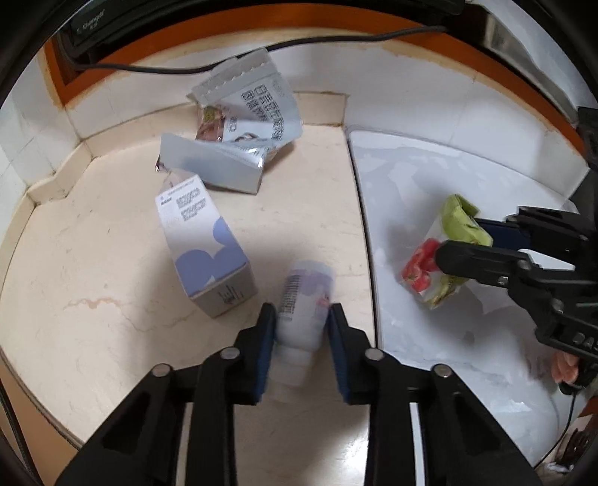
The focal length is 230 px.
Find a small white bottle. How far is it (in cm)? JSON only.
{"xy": [310, 280], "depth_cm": 10.8}
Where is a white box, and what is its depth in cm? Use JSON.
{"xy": [210, 262], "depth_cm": 10.4}
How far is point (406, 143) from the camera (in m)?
0.224
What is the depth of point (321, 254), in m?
0.148
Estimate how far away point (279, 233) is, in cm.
15.6
